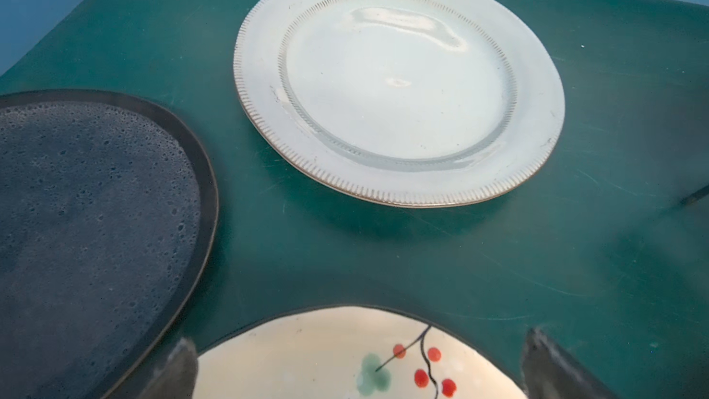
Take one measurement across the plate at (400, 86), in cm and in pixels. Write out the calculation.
Real span ≈ 22.0 cm
Edge pixels: (235, 46), (561, 125)
Span in pixels = √((561 − 235)² + (125 − 46)²) = 335 px
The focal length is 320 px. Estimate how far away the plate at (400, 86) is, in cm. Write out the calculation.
Distance from the camera = focal length × real span ÷ span in pixels = 320 × 22.0 ÷ 335 = 21.0 cm
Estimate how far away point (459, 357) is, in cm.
13.4
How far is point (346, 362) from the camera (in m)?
0.129
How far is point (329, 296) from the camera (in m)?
0.157
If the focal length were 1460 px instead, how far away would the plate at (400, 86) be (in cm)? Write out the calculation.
Distance from the camera = focal length × real span ÷ span in pixels = 1460 × 22.0 ÷ 335 = 95.9 cm
